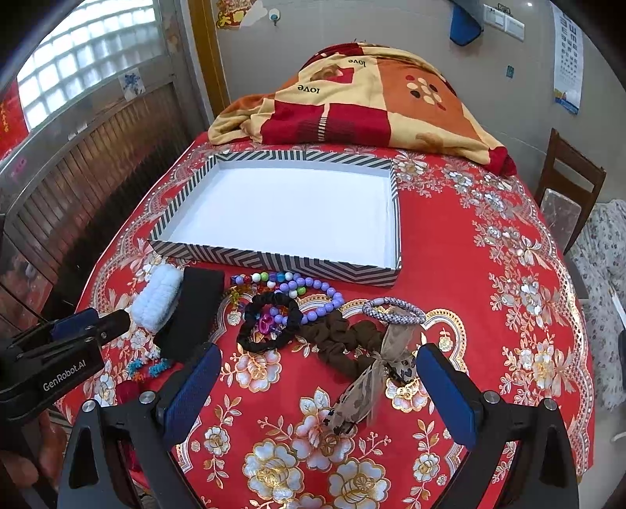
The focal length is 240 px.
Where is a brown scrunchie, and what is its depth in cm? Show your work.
Position in the image: (333, 334)
Edge pixels: (322, 360), (359, 321)
Apparent span = √((359 − 322)² + (360 − 321)²) = 54 px
True span ≈ 5.1 cm
Distance from the camera = focal length × true span ÷ apparent span = 240 × 5.1 ÷ 54 = 22.7 cm
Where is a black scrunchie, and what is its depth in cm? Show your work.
Position in the image: (261, 299)
Edge pixels: (263, 351), (279, 292)
Apparent span = √((279 − 263)² + (351 − 292)²) = 61 px
True span ≈ 5.9 cm
Distance from the camera = focal length × true span ÷ apparent span = 240 × 5.9 ÷ 61 = 23.2 cm
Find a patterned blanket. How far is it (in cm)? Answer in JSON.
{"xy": [355, 92], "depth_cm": 44.0}
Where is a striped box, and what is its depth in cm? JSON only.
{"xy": [364, 274], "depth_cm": 24.7}
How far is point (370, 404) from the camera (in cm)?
16.9
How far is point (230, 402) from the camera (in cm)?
20.0
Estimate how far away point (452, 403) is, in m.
0.071
